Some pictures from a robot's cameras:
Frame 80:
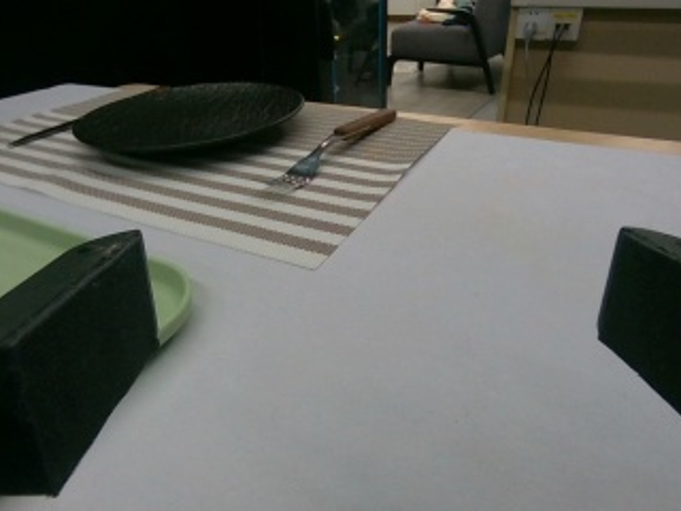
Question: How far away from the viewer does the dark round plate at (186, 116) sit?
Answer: Approximately 46.7 centimeters

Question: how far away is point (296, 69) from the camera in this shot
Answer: Approximately 155.8 centimeters

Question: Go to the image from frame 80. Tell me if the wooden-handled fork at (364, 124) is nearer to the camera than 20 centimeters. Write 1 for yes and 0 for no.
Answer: 0

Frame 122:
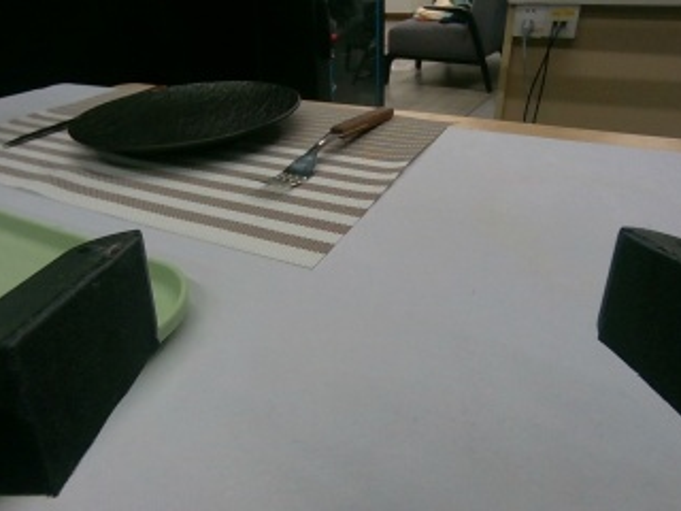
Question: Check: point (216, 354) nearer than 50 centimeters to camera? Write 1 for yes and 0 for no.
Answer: 1

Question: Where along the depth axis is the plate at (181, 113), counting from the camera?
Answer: Approximately 46.7 centimeters

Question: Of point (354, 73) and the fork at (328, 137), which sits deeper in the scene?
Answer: Point (354, 73)

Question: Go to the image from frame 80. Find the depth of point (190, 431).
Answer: Approximately 16.6 centimeters

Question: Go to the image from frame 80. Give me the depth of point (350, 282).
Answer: Approximately 23.6 centimeters

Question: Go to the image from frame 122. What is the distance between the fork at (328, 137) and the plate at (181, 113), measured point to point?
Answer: Approximately 17.8 centimeters

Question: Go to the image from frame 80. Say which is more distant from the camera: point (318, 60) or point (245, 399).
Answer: Point (318, 60)

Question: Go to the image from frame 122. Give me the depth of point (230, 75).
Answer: Approximately 146.5 centimeters

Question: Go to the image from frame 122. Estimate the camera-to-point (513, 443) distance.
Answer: Approximately 15.2 centimeters

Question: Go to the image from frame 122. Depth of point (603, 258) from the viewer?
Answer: Approximately 23.7 centimeters

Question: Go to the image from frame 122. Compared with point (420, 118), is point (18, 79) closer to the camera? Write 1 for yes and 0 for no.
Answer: 0

